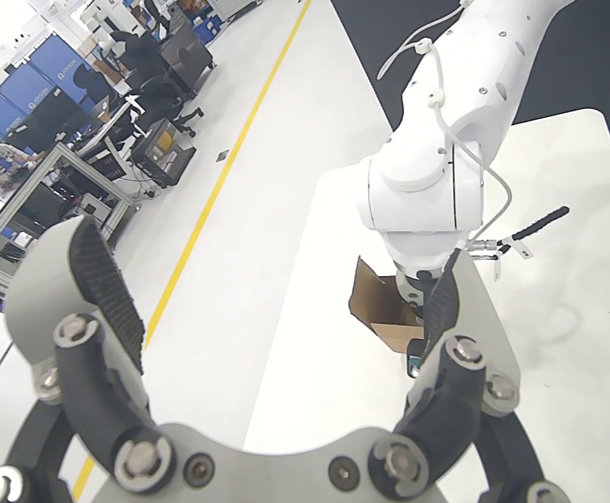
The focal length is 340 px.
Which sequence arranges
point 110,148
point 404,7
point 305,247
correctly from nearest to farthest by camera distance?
1. point 305,247
2. point 404,7
3. point 110,148

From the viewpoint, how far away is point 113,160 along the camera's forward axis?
2.987 metres

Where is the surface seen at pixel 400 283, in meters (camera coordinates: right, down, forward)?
(0.114, 0.038, 0.422)

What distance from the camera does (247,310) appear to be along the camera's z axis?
175.6 centimetres

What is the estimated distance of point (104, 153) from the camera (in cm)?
296.9

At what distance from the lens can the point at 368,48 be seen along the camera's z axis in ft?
3.804

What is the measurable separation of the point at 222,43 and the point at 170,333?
188.56 inches

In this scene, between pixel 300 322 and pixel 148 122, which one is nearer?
pixel 300 322

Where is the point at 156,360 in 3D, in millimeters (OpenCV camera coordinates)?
(-849, 629, 1900)

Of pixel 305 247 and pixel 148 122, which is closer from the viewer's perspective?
pixel 305 247

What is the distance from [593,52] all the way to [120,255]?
3191 millimetres

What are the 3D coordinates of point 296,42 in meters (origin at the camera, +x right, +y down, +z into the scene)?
(-0.078, -2.133, 3.343)

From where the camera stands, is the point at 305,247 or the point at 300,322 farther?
the point at 305,247

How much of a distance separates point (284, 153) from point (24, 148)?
253.7 centimetres

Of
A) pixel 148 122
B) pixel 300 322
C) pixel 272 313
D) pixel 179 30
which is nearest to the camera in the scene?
pixel 300 322

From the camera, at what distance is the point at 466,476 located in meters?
0.461

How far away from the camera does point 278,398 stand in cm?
65.6

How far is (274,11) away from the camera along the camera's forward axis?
14.486 feet

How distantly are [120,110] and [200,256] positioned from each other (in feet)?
5.430

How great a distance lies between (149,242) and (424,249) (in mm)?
2732

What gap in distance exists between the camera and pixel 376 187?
0.299 m

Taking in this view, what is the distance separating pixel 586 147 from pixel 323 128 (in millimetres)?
1839

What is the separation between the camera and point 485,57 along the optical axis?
28.8cm
